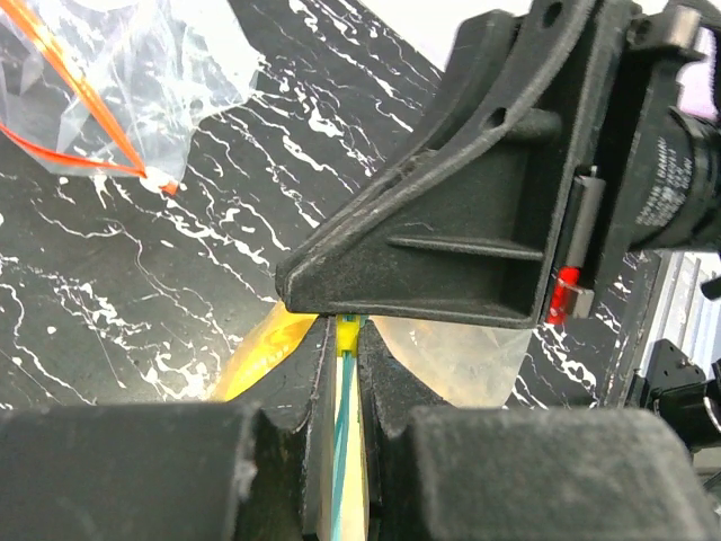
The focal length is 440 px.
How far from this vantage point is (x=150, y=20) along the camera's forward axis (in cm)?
36.0

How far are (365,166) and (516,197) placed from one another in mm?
352

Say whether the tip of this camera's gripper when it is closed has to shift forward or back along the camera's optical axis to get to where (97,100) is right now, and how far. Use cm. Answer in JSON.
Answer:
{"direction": "forward", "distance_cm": 12.1}

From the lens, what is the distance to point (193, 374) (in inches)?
12.64

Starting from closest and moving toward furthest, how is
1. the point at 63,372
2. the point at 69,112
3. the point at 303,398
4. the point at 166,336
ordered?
the point at 303,398 < the point at 63,372 < the point at 166,336 < the point at 69,112

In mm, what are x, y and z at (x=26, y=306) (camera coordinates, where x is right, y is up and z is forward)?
(-225, -22, 301)

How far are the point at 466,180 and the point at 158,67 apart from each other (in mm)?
385

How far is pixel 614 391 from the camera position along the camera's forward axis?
46.8 cm

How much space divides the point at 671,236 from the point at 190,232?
1.080 feet

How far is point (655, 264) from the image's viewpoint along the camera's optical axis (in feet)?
1.991

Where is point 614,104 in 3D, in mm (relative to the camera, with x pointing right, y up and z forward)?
(78, 51, 130)

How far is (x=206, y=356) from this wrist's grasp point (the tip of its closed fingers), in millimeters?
215

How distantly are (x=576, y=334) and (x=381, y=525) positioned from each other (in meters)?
0.489

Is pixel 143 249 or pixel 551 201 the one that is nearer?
pixel 551 201

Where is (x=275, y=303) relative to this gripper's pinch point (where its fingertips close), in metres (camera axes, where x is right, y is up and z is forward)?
(-0.063, -0.006, 0.221)

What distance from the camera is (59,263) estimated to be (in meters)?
0.321

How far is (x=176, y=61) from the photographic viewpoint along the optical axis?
0.421 metres

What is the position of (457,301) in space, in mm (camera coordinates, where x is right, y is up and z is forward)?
(35, -9, 145)

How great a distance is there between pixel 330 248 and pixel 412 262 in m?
0.027

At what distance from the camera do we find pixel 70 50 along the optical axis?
26.1cm

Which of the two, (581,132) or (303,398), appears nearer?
(303,398)

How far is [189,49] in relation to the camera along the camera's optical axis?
0.427 m

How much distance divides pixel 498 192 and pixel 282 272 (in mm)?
72

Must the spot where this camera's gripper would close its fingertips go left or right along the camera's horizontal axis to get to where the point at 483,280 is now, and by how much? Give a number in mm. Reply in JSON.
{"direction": "right", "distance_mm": 45}

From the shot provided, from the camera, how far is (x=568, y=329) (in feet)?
1.582

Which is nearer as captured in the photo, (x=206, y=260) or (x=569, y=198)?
(x=569, y=198)

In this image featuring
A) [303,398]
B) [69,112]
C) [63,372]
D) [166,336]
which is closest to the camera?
[303,398]
